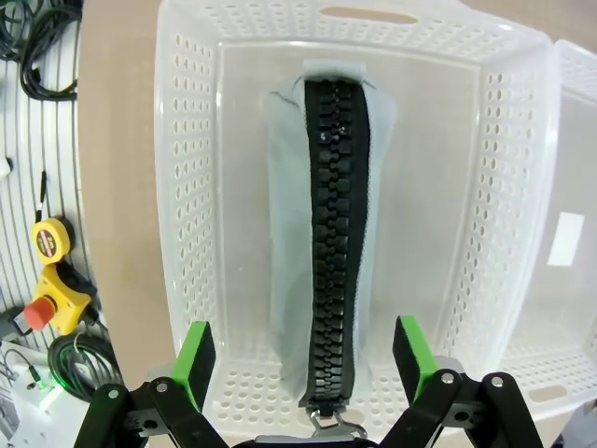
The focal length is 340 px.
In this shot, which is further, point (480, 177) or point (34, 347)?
point (34, 347)

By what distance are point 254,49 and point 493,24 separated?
152mm

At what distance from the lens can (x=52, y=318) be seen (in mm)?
381

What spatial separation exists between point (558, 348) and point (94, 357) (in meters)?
0.636

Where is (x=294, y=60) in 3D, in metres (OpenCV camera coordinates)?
(-0.003, -0.114, 0.208)

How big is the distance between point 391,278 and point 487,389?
16.3 centimetres

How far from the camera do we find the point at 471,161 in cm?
22.5

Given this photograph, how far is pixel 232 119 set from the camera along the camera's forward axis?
8.77 inches

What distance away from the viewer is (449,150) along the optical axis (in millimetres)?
224

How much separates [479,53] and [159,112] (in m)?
0.199

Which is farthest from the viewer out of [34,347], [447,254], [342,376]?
[34,347]

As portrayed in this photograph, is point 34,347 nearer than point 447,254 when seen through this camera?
No

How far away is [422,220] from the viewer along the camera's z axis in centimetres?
24.1

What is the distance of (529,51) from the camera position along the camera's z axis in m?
0.148

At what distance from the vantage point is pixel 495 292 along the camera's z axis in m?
0.200

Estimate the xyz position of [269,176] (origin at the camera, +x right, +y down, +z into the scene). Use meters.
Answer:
(-0.020, -0.036, 0.228)

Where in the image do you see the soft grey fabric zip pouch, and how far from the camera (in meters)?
(322, 234), 0.146 meters

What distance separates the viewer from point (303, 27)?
0.181 metres
